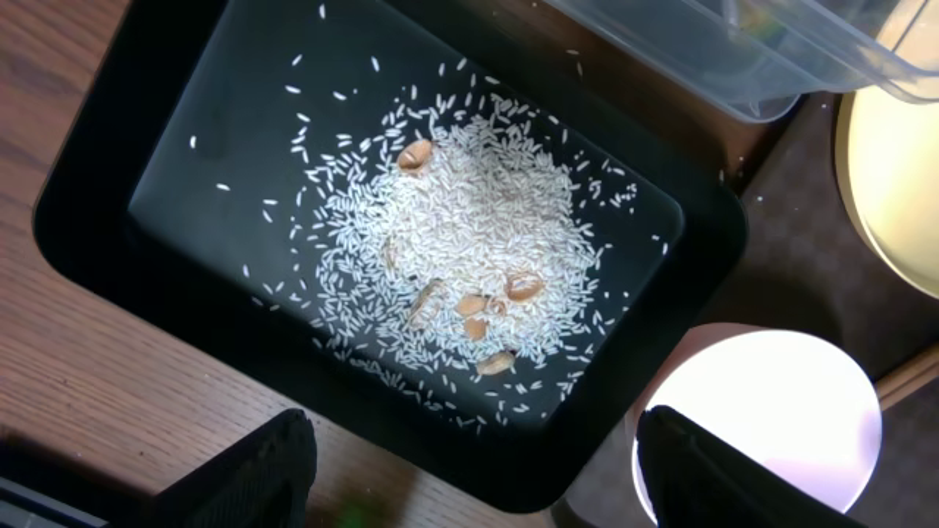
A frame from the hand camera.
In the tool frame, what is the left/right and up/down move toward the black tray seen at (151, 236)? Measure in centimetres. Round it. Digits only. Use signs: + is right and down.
(-16, 2)

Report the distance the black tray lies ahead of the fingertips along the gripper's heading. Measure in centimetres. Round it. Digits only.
15

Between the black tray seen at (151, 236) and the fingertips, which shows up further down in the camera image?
the fingertips

